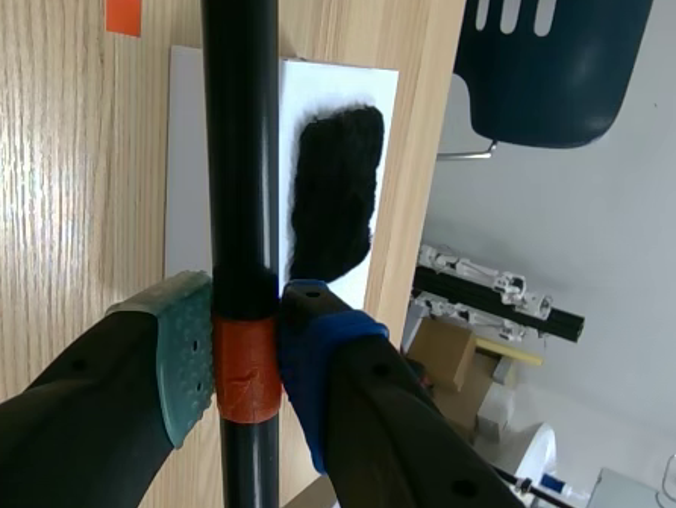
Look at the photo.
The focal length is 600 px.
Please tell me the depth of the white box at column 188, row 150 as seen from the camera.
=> Depth: 31.3cm.
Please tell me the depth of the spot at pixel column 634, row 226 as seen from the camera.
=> Depth: 193.8cm.
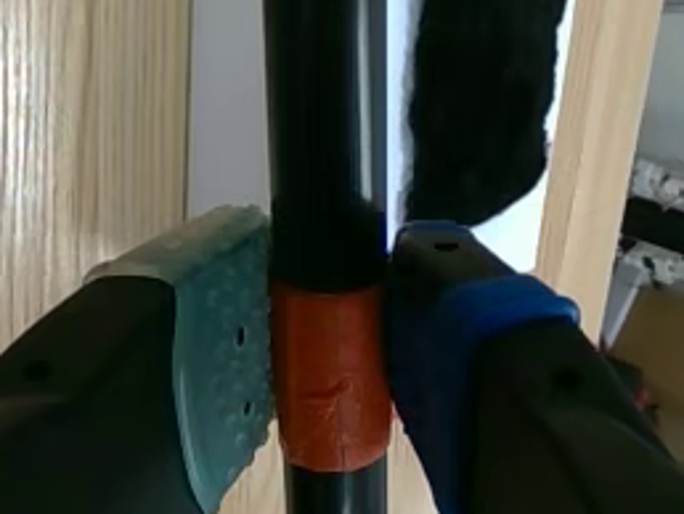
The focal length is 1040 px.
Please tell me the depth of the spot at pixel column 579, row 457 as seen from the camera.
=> Depth: 7.9cm.
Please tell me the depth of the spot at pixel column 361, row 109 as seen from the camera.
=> Depth: 11.0cm.
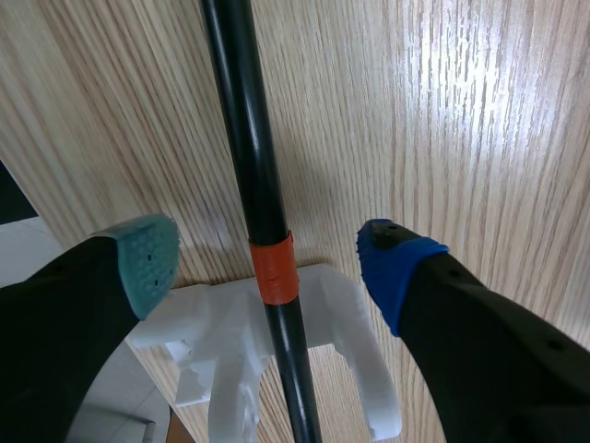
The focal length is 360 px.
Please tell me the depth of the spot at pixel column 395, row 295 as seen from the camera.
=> Depth: 10.1cm.
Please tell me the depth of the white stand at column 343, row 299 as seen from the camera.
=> Depth: 13.0cm.
